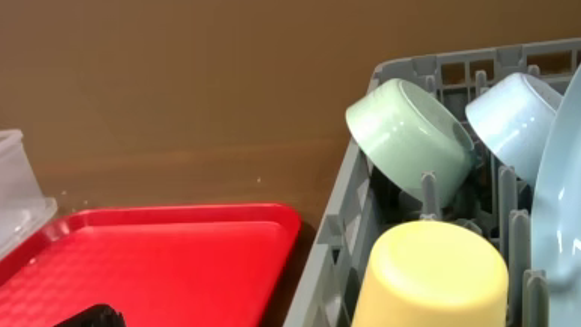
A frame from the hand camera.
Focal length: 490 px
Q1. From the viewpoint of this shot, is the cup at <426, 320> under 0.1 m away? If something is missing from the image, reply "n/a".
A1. No

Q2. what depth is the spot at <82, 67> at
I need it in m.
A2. 0.69 m

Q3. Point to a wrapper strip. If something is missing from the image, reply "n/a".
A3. n/a

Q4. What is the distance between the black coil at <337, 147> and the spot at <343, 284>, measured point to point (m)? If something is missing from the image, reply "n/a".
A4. n/a

